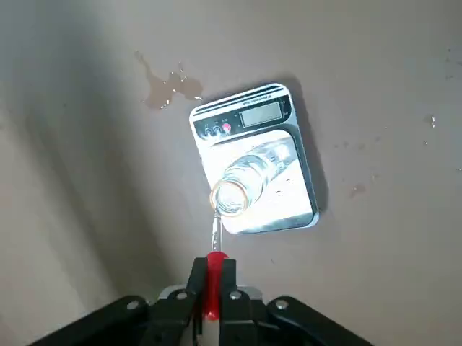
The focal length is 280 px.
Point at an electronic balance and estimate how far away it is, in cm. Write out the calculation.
Pixel: (247, 136)
Opposite edges: (237, 94), (272, 230)
Size in the image = √((272 - 237)² + (230 - 94)²) = 140 px
Actual size ≈ 19.6 cm
Depth = focal length · actual size / size in the image = 280 · 19.6 / 140 = 39.2 cm
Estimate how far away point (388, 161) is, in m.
0.355
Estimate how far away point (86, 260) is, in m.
0.611
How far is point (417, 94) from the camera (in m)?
0.322
